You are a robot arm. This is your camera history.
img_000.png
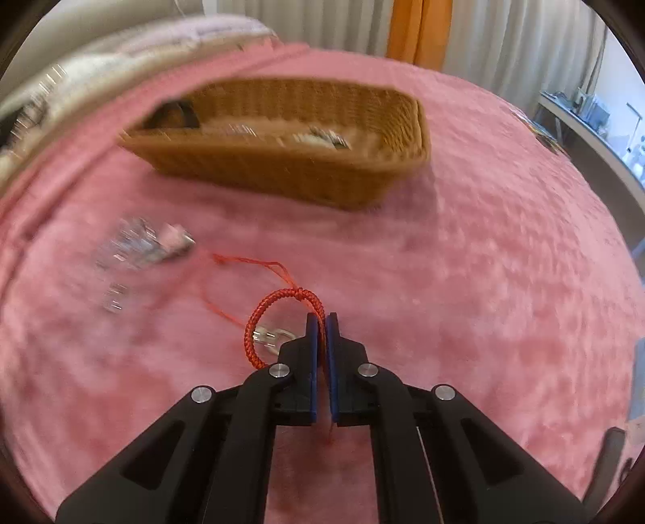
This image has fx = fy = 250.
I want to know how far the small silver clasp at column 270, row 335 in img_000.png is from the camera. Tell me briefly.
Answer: Maybe 4.9 inches.
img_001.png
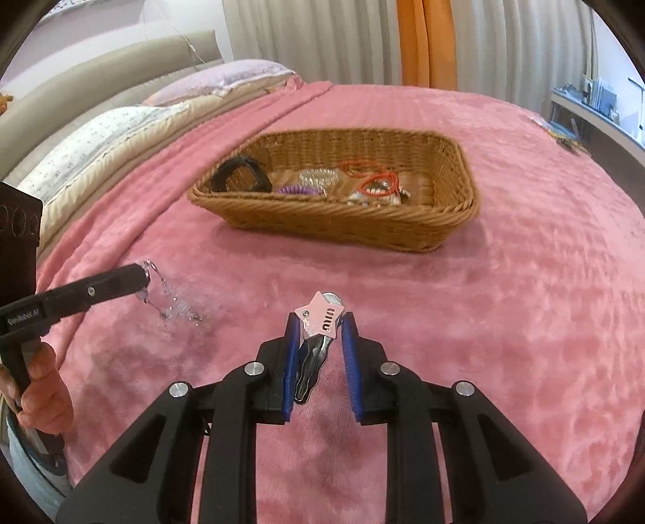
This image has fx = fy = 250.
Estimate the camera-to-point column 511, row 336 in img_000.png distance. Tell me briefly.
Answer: About 4.9 inches.
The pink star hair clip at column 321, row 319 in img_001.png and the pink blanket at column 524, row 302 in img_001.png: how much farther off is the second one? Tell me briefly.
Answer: The pink blanket at column 524, row 302 in img_001.png is farther by 1.5 inches.
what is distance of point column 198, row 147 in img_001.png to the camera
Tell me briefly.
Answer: Looks like 20.2 inches.
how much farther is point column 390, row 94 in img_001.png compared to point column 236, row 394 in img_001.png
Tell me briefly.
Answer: Point column 390, row 94 in img_001.png is farther by 28.4 inches.
